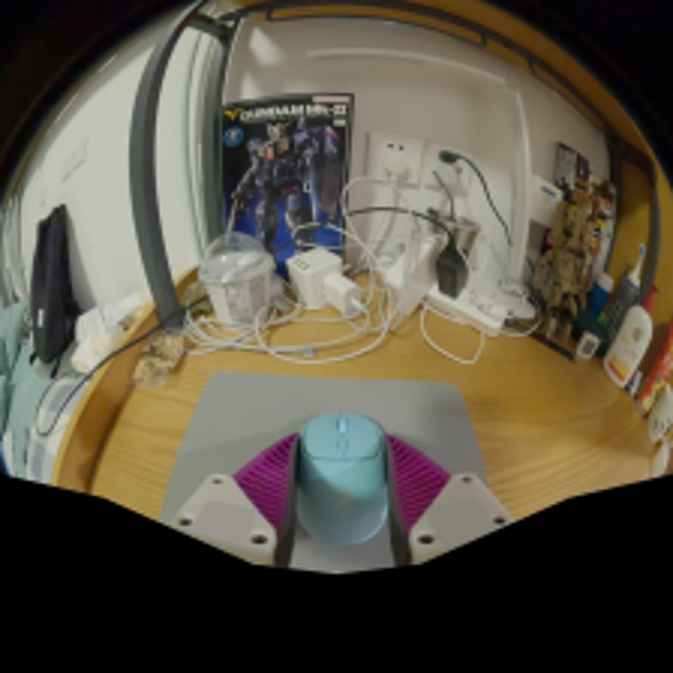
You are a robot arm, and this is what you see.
Can you tell how far the tabletop at (521,413) is from the camera? [centimetres] Answer in JSON. Answer: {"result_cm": 22.6}
How far are the mouse at (344,476) and the tabletop at (521,413) from each other? [centimetres] Answer in JSON. Answer: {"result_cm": 22.4}
How far apart are the poster at (292,157) and the spot at (554,265) in real space, point to point? [centimetres] Answer in JSON. Answer: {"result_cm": 46.5}
Is the mouse at (344,476) in front of the poster at (292,157), as seen from the camera? Answer in JSON. Answer: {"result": true}
Tell me how far into the scene the spot at (214,488) sits, measured from the camera. [centimetres] Answer in JSON. Answer: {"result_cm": 8.8}
